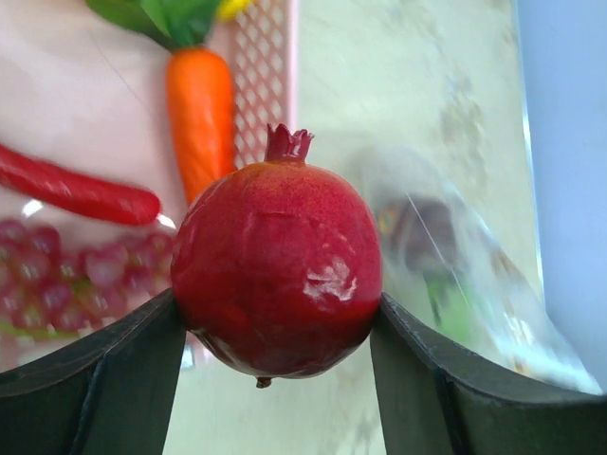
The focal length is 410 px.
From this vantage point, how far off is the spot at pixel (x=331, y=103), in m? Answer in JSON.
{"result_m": 0.373}
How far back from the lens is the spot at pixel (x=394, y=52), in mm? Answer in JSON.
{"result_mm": 416}
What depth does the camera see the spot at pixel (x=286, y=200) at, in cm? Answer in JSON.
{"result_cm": 11.7}
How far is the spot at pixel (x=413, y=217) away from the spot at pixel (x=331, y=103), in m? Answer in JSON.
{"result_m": 0.148}
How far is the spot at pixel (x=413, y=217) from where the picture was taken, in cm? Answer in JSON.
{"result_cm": 43.1}
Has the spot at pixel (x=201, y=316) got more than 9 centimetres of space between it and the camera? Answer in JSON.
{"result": true}
